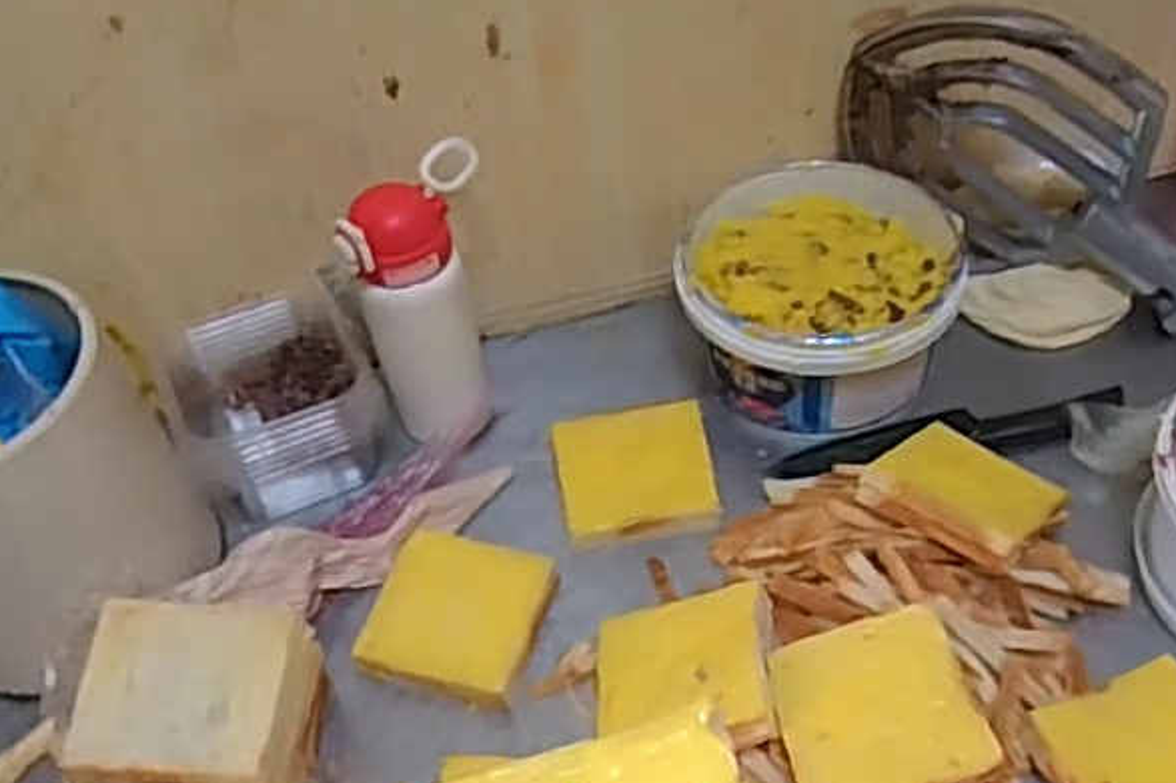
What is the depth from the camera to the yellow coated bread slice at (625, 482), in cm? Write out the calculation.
Edge pixels: (558, 487), (712, 456)
Actual size across the view ≈ 11.4 cm
Apparent size = √((712 - 558)² + (487 - 456)²) = 157 px
Focal length ≈ 1200 px
Distance from the camera = focal length × actual size / apparent size = 1200 × 11.4 / 157 = 87.1 cm
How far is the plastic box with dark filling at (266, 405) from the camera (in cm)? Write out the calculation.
Edge pixels: (230, 308), (330, 515)
Actual size across the view ≈ 16.9 cm
Apparent size = √((330 - 230)² + (515 - 308)²) = 230 px
Distance from the camera = focal length × actual size / apparent size = 1200 × 16.9 / 230 = 88.2 cm
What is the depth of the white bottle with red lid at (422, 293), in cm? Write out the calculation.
Edge pixels: (425, 150), (441, 450)
Actual size across the view ≈ 21.0 cm
Apparent size = √((441 - 425)² + (450 - 150)²) = 300 px
Distance from the camera = focal length × actual size / apparent size = 1200 × 21.0 / 300 = 84.0 cm
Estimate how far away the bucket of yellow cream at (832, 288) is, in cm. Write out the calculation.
Edge pixels: (673, 281), (965, 281)
Actual size across the view ≈ 22.2 cm
Apparent size = 965 - 673 = 292 px
Distance from the camera = focal length × actual size / apparent size = 1200 × 22.2 / 292 = 91.2 cm
